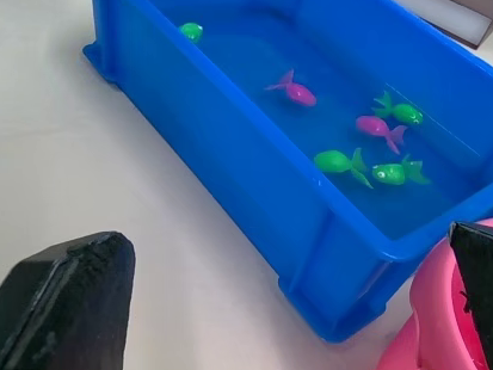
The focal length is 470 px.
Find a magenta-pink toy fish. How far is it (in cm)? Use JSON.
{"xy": [369, 124], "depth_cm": 35.0}
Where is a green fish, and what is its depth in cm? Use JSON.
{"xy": [406, 115], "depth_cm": 36.5}
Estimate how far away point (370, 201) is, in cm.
30.9
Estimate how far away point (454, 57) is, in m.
0.337
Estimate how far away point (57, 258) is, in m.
0.073
